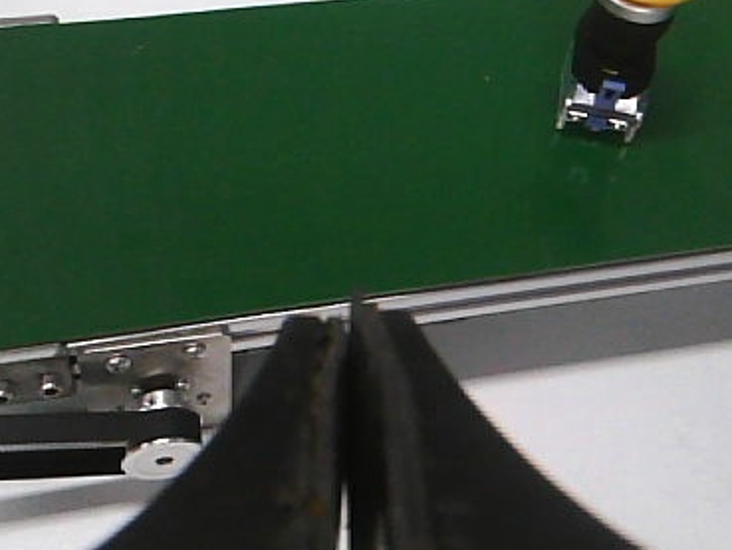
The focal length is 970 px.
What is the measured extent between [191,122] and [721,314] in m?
0.22

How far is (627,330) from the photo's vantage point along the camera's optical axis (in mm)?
393

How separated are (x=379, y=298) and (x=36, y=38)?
180 millimetres

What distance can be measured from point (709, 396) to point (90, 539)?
24.2cm

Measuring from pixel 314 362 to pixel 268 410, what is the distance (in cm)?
1.3

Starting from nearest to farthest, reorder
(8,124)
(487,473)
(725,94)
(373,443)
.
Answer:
(487,473) → (373,443) → (8,124) → (725,94)

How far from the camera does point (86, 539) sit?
35.1 cm

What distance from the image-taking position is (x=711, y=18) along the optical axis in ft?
1.37

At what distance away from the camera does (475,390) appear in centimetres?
39.8

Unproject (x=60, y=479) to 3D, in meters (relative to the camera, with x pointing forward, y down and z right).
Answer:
(0.359, 0.072, -0.109)

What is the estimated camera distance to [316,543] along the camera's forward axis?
2.95 inches

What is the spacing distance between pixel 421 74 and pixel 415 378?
301mm

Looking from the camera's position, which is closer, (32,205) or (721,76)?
(32,205)

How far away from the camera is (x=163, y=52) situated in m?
0.39

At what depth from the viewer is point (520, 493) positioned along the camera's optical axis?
81 millimetres

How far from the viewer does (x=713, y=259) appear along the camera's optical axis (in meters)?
0.36

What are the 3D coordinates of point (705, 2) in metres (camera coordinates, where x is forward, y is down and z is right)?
(0.424, -0.120, 0.150)

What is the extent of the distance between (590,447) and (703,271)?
0.08 m

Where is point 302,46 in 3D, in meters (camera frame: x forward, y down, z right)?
(0.393, -0.094, -0.026)

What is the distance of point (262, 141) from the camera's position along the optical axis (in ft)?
1.20

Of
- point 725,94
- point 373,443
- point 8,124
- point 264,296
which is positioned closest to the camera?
point 373,443

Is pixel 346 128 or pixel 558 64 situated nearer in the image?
pixel 346 128
